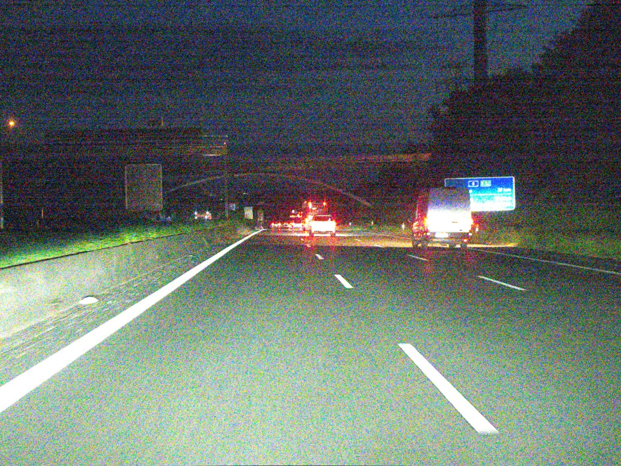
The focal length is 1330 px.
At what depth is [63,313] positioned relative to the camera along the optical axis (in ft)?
62.6

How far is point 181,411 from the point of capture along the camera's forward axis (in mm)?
10257

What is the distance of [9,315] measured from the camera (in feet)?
52.6

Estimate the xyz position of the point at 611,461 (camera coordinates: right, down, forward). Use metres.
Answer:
(1.87, 1.41, 8.28)

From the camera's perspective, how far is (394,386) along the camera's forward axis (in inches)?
465

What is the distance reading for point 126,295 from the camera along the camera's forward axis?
79.0 feet

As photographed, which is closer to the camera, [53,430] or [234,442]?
[234,442]

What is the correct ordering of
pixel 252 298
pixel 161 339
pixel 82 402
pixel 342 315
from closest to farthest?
1. pixel 82 402
2. pixel 161 339
3. pixel 342 315
4. pixel 252 298

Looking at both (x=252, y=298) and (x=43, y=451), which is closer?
(x=43, y=451)

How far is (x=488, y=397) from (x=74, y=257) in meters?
11.6

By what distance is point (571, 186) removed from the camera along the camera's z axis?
80.2m

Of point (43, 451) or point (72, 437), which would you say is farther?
point (72, 437)

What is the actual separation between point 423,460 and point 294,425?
156 centimetres

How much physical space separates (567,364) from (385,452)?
5.55 metres

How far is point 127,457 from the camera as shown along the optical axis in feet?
27.1

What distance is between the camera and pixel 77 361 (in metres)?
13.4

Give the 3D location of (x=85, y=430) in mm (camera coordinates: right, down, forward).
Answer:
(-1572, 1372, 9264)

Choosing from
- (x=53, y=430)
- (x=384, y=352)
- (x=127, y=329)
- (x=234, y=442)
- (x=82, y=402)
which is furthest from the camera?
(x=127, y=329)

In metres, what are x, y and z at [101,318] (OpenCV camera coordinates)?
(-2.93, 1.20, 18.68)

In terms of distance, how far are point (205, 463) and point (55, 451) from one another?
3.34 ft

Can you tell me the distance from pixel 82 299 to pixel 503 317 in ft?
22.0

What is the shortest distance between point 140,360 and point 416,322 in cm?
605

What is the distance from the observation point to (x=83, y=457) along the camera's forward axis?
8.28 metres
